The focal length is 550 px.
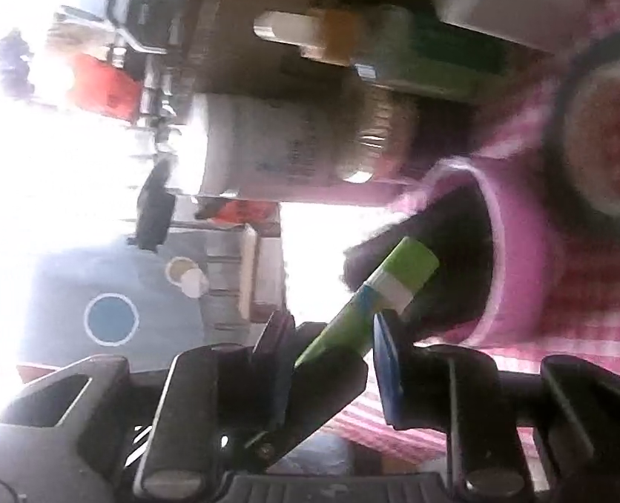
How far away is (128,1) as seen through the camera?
1.463 metres

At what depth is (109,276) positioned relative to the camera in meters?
2.021

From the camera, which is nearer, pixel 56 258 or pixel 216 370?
pixel 216 370

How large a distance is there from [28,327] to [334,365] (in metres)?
2.074

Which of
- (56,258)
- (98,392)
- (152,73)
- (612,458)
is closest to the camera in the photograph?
(612,458)

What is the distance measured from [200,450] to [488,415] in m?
0.040

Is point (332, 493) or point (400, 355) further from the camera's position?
point (400, 355)

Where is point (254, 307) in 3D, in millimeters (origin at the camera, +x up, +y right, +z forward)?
(-163, -161, 1607)

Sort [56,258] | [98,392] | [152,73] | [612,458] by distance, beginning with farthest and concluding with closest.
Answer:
[56,258]
[152,73]
[98,392]
[612,458]

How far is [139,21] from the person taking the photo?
1.487m

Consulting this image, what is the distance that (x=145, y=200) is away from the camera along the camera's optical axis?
1699mm

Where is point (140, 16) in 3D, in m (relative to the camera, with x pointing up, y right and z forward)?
(0.687, -0.514, 1.489)

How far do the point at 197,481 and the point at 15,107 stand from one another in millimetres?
2171

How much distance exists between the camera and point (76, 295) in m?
1.962

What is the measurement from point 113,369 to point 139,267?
207.8 cm

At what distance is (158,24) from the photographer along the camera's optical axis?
1524mm

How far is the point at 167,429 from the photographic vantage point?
0.236 ft

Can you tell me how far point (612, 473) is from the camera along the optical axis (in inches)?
2.23

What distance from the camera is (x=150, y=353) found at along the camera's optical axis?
2006 mm

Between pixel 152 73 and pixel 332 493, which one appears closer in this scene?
pixel 332 493

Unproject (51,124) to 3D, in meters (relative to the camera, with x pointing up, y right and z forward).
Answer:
(0.498, -1.074, 2.067)

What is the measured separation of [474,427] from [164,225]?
177.1 centimetres

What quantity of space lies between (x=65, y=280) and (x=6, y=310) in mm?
271
